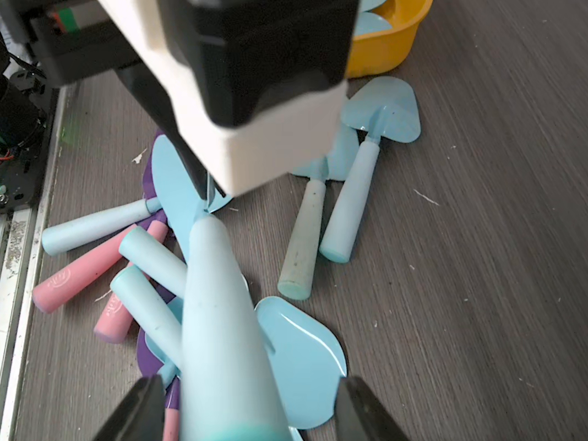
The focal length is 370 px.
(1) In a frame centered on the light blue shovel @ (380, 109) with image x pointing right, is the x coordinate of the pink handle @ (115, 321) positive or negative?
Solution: negative
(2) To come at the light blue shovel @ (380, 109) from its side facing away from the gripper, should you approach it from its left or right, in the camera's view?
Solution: right
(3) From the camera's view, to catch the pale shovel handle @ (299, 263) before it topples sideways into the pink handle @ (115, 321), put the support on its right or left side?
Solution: left
